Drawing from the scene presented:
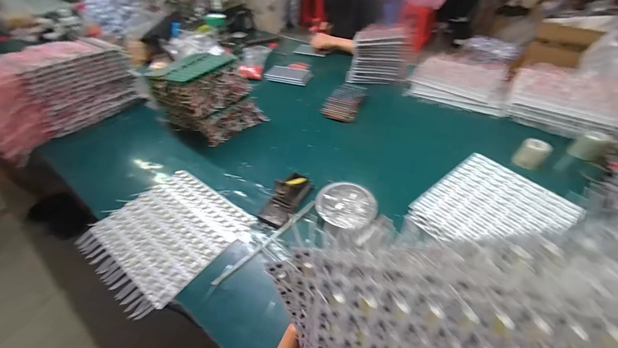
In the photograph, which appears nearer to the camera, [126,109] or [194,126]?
[194,126]

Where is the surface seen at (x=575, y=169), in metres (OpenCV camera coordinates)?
(0.739, -0.013, 0.722)

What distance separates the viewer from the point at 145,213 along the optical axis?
62.7 centimetres

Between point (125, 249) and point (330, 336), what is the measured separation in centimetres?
53.0

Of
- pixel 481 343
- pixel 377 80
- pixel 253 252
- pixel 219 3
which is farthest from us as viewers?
pixel 219 3

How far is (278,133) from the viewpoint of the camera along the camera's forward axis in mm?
848

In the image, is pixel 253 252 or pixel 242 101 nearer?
pixel 253 252

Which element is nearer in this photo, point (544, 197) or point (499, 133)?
point (544, 197)

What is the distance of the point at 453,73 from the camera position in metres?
1.03

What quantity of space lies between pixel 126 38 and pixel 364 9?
41.69 inches

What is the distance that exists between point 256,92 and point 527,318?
983mm

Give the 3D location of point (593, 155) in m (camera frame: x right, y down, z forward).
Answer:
(0.746, -0.050, 0.684)

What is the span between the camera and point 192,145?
78.9 centimetres

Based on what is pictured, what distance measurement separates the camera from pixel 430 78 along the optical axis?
40.07 inches

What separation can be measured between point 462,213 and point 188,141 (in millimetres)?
773

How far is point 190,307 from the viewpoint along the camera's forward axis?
474 mm

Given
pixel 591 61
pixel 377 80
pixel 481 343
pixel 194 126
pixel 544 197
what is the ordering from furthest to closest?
pixel 591 61, pixel 377 80, pixel 194 126, pixel 544 197, pixel 481 343

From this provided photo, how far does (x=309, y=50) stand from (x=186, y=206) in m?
1.00

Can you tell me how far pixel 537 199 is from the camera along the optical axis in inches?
23.41

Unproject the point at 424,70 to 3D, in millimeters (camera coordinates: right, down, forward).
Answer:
(463, -414, 1046)

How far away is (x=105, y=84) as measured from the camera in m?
0.90

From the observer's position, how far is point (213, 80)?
0.72 meters

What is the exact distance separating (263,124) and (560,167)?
2.963 feet
